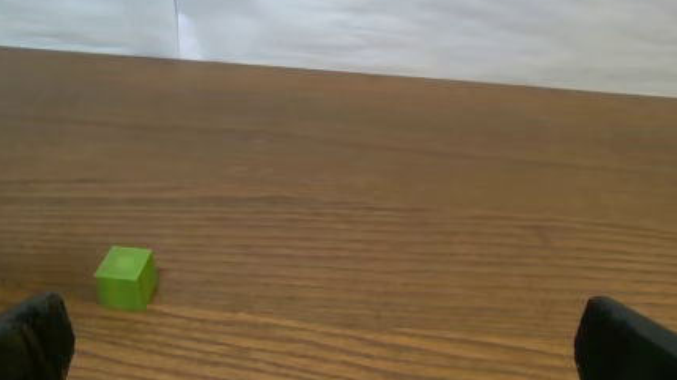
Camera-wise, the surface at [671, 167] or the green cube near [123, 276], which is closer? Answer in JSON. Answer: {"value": "green cube near [123, 276]"}
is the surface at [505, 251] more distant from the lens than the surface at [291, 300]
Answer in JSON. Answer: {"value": true}
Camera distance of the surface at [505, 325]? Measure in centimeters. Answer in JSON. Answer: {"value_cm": 32.6}
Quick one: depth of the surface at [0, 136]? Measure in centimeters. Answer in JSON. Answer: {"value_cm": 46.7}
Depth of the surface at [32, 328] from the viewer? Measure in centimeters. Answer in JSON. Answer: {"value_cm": 8.5}
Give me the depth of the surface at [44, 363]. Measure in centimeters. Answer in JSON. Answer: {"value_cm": 9.0}
